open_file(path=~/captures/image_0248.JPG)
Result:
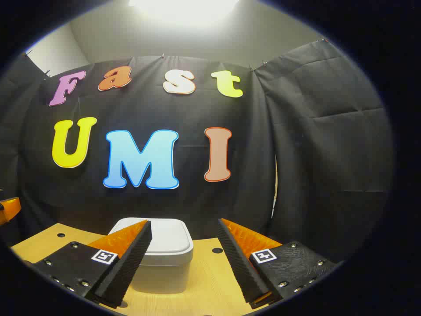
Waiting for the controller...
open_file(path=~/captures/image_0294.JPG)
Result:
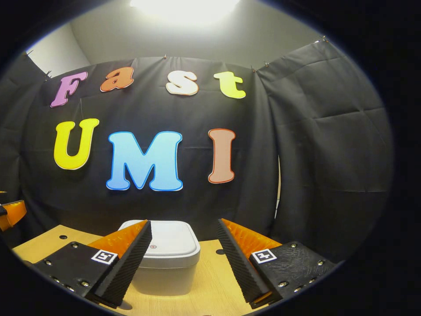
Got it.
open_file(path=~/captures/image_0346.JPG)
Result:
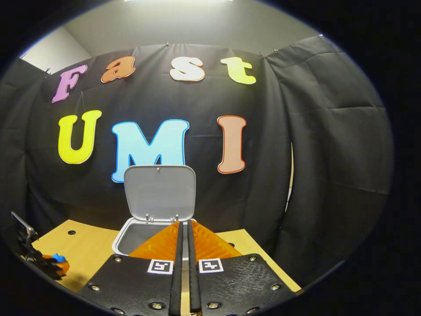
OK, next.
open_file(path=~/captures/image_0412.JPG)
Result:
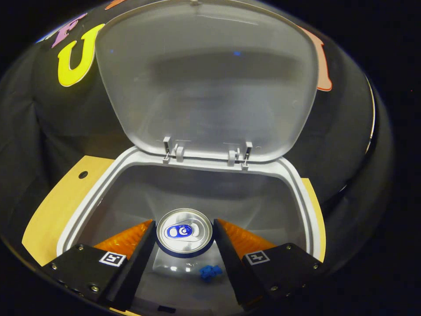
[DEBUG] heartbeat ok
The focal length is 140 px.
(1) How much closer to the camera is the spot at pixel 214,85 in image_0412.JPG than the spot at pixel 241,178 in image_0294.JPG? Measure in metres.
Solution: 0.637
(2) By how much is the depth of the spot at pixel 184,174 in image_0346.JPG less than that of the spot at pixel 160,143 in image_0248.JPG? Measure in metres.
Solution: 0.240
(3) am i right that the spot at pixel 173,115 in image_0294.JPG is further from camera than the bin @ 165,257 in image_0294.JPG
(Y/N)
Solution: Y
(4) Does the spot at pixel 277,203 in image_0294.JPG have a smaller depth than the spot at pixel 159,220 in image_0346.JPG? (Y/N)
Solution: N
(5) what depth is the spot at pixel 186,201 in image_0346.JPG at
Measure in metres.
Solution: 0.363
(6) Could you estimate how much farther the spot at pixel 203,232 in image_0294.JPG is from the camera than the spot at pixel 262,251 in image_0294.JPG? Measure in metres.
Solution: 0.587
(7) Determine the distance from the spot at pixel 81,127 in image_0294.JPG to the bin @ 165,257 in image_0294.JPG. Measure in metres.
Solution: 0.743
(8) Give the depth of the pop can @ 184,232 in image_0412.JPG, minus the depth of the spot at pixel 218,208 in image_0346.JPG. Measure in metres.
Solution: -0.542
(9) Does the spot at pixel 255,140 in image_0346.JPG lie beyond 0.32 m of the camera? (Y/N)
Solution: Y
